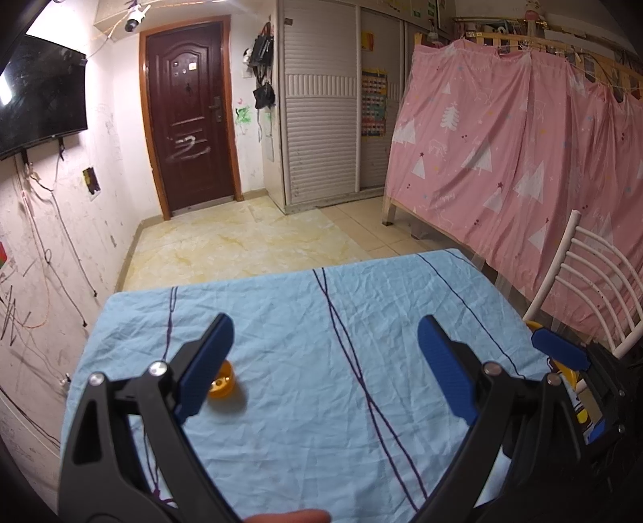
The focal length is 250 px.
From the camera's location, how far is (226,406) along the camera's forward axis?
17.8 centimetres

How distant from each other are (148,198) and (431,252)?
8.521ft

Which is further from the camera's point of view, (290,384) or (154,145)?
(154,145)

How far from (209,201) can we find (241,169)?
0.471 metres

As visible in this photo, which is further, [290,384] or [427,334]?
[290,384]

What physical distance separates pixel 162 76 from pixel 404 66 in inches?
93.45

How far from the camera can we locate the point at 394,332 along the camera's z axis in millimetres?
251

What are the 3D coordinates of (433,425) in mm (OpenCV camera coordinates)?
(93, 146, 160)

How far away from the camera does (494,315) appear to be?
0.851 ft

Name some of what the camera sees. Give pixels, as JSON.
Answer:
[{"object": "white chair", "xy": [583, 290]}]

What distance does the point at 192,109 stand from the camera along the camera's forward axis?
1813 millimetres

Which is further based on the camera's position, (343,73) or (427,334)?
(343,73)

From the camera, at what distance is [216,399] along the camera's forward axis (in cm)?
18.2

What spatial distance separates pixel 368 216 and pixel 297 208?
64.3cm

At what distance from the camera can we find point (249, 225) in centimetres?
203.5

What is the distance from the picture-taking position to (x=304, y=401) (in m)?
0.189

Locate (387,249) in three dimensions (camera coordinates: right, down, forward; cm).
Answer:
(44.3, -3.4, 172.8)

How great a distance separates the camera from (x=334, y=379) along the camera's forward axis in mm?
208
